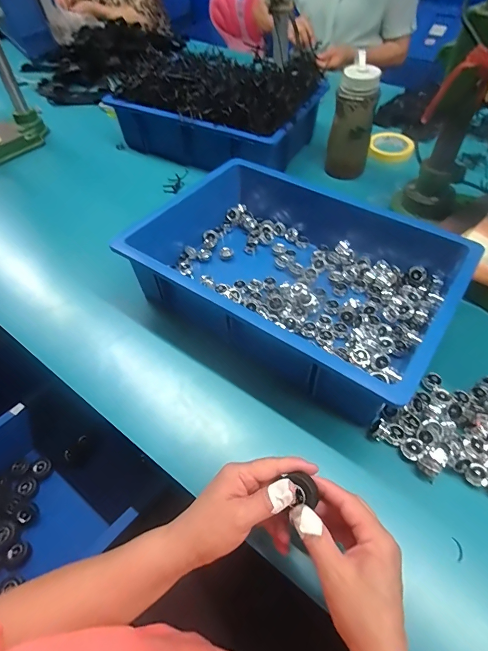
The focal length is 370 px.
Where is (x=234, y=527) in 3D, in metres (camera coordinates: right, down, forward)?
(-0.008, 0.173, 0.317)

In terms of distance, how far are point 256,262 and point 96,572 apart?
515mm

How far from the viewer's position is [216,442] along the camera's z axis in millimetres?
458

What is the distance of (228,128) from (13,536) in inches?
33.74

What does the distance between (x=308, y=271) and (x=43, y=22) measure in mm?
1790

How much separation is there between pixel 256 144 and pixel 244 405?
21.34 inches

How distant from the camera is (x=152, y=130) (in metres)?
0.889

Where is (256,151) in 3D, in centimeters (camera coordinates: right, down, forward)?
(2.6, -35.9, 75.7)

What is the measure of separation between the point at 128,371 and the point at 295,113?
0.649 m

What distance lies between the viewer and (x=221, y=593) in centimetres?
47.2

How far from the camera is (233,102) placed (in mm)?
766

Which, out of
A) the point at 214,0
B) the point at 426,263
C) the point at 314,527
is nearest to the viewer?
the point at 314,527

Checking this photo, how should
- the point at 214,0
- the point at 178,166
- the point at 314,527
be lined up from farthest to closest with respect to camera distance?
1. the point at 214,0
2. the point at 178,166
3. the point at 314,527

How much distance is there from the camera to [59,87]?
3.802 ft

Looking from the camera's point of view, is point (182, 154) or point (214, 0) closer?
point (182, 154)

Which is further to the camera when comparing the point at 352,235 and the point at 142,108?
the point at 142,108

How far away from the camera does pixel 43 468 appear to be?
69.4cm

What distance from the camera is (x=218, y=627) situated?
46.3cm

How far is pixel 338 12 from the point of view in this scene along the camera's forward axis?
55.26 inches

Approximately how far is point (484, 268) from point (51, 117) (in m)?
1.195

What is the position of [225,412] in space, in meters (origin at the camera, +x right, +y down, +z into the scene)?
(-0.024, 0.113, 0.478)

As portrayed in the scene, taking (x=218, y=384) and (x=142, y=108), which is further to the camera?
(x=142, y=108)

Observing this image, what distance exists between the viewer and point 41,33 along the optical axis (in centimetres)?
153.6
